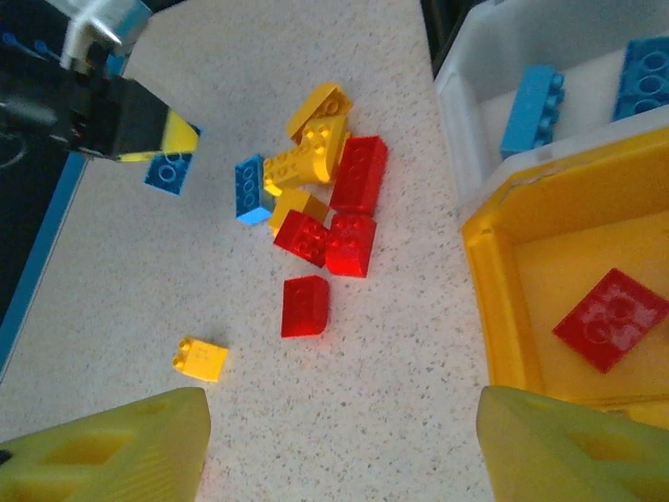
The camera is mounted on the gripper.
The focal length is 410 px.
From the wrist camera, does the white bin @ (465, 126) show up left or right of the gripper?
Right
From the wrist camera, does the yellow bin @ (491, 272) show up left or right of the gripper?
Right
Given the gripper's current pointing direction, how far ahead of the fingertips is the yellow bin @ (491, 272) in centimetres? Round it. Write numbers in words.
Fourteen centimetres
